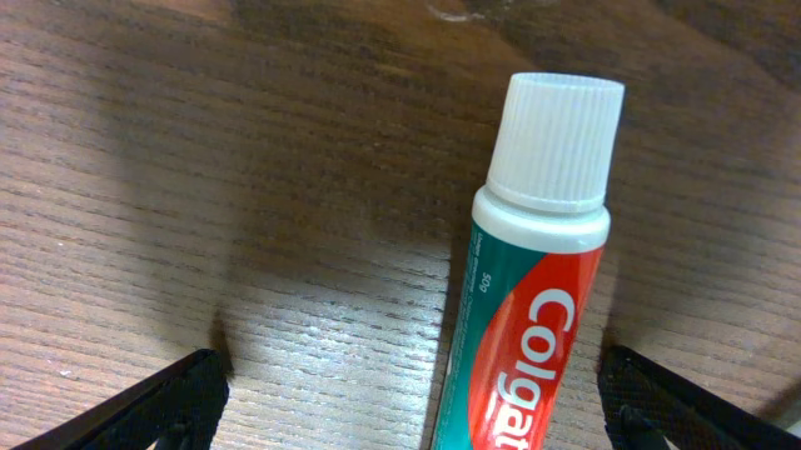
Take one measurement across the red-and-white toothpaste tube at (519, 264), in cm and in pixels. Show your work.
Physical size ≈ 2.0 cm
Edge pixels: (468, 255), (594, 277)
Size in pixels = √((594 − 468)² + (277 − 255)²) = 128 px
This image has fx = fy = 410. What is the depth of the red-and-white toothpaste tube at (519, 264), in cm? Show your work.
Depth = focal length × physical size / size in pixels = 410 × 2.0 / 128 = 6.4 cm
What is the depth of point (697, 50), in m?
0.069
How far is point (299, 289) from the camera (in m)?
0.089
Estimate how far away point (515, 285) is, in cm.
6.5
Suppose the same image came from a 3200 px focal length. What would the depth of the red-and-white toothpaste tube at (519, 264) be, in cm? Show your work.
Depth = focal length × physical size / size in pixels = 3200 × 2.0 / 128 = 50.0 cm
